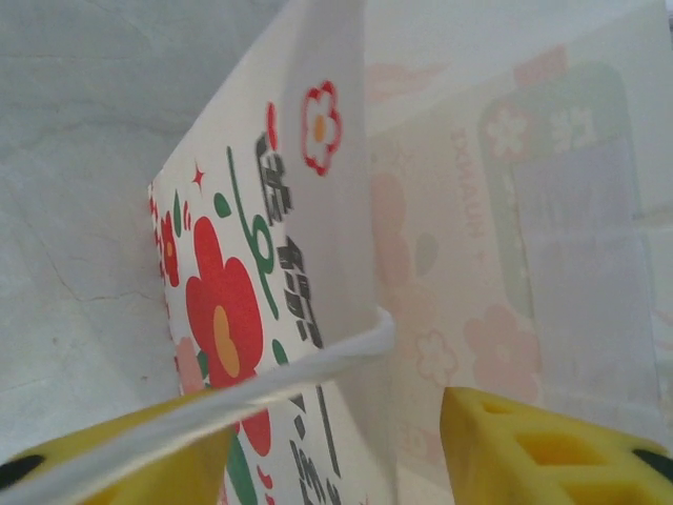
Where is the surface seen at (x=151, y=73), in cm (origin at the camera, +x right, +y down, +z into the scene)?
(-13.0, -13.2, 29.9)

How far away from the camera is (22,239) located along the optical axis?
254mm

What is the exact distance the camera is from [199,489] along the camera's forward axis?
7.2 cm

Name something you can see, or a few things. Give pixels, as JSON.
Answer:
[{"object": "bag", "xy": [263, 274]}]

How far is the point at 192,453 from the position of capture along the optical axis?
6.9 cm

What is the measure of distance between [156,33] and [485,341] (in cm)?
30.7

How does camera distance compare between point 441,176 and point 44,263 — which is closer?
point 441,176

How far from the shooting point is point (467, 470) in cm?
7.6

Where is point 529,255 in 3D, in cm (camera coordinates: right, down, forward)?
(8.1, 0.1, 16.7)

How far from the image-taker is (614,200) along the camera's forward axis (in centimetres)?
15.0

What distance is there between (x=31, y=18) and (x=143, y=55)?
0.066 metres

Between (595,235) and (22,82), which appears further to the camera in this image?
(22,82)

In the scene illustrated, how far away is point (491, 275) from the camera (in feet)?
0.577

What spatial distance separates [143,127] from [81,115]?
0.127 ft

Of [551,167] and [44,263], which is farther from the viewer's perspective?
[44,263]

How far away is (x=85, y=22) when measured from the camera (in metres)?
0.278

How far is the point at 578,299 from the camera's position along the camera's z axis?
0.507 feet

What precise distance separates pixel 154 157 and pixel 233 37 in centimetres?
12.3
